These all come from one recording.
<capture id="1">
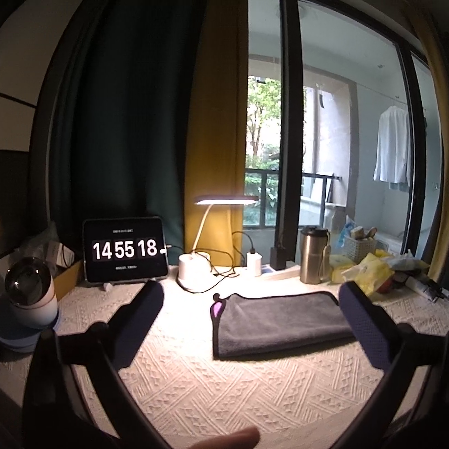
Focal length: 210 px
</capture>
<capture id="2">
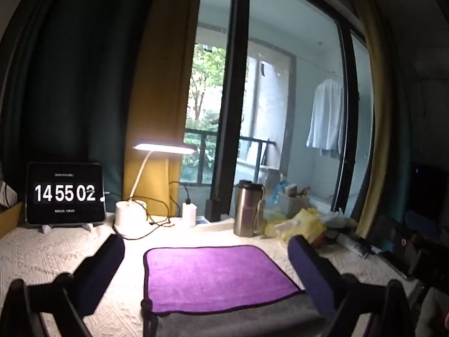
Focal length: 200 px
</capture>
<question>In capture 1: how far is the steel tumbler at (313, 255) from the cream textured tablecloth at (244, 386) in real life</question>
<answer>15.8 inches.</answer>
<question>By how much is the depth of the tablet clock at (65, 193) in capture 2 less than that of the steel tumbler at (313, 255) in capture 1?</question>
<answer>4.6 inches.</answer>
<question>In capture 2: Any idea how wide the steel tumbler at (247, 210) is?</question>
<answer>3.1 inches.</answer>
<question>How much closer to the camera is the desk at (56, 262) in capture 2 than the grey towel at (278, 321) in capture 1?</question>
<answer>4.4 inches.</answer>
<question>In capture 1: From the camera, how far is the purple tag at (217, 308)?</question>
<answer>17.9 inches.</answer>
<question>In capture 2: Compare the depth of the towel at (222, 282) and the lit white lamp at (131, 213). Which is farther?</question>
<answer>The lit white lamp.</answer>
